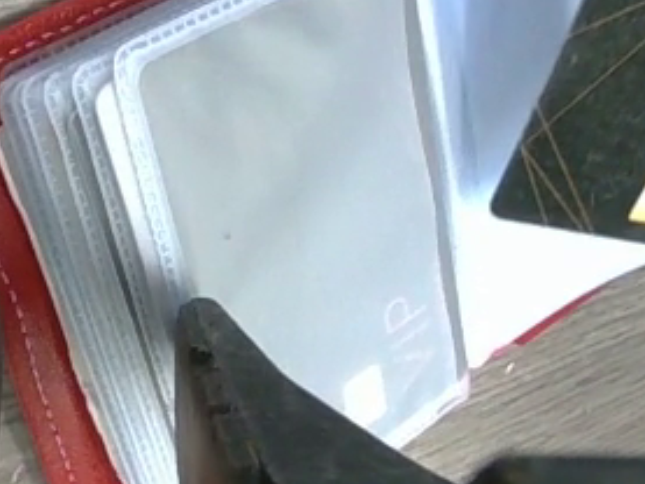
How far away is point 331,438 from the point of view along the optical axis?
9.4 centimetres

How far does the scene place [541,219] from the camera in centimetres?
18.6

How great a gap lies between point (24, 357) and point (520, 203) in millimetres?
89

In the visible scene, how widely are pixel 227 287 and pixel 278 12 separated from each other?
4.2cm

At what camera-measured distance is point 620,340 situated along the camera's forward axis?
0.26 meters

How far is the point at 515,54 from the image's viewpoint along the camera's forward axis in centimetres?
18.9

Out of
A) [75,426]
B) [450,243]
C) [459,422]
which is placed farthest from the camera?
[459,422]

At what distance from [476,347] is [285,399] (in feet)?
0.34

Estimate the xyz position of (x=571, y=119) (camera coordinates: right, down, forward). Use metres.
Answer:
(0.039, -0.020, 0.175)

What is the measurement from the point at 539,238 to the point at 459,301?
22mm

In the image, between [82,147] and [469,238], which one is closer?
[82,147]

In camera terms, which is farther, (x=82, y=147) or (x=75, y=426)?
(x=75, y=426)

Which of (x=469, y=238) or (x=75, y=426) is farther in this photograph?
(x=469, y=238)

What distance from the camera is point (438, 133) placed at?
0.18 meters

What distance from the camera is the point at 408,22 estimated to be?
169mm

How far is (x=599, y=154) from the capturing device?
7.04 inches

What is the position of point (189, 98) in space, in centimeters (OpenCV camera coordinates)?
(-1.9, -2.0, 14.1)

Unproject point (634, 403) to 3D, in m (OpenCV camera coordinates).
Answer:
(0.074, 0.039, 0.270)

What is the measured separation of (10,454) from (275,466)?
0.09 m

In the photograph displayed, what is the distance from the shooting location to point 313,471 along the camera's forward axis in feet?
0.28

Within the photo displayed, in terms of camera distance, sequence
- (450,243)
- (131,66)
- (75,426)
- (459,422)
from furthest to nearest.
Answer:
1. (459,422)
2. (450,243)
3. (75,426)
4. (131,66)

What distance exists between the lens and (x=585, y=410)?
25.9 centimetres

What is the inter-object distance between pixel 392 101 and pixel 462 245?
35 mm
